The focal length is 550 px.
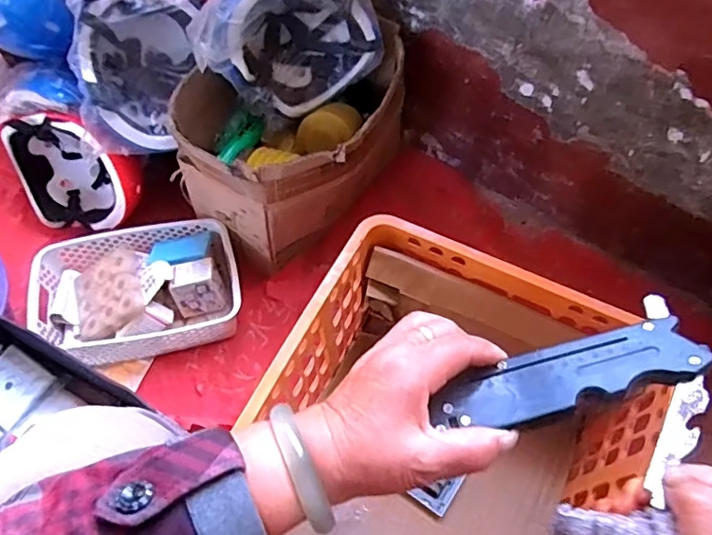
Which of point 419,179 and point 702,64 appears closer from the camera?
point 702,64

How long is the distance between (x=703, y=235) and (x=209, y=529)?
0.863 m

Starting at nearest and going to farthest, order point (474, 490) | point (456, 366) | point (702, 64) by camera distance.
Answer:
point (456, 366)
point (702, 64)
point (474, 490)

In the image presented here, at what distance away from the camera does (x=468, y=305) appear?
0.670 metres

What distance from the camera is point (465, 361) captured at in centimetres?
30.9

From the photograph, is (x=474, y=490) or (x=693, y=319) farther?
(x=693, y=319)

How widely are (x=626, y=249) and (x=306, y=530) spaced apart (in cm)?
70.9

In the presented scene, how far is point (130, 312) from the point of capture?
81.7cm

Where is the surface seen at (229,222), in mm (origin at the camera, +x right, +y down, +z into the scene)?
(-201, -72, 881)

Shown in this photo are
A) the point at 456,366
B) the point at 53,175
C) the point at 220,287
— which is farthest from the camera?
the point at 53,175

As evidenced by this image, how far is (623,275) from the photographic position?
0.978 m

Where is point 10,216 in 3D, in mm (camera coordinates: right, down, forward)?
(-636, -93, 1032)

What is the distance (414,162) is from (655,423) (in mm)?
653

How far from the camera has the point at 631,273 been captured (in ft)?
3.208

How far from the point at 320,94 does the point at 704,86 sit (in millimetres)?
541

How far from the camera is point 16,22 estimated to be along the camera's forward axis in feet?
2.670

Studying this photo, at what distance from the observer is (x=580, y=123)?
0.820 m

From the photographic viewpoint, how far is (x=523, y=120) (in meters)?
0.893

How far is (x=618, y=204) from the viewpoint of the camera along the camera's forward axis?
35.61 inches

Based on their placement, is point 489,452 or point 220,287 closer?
point 489,452

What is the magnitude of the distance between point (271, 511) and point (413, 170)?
33.66 inches

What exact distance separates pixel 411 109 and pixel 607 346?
2.549 ft

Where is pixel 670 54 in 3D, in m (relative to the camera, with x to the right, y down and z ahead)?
(0.394, -0.267, 0.674)
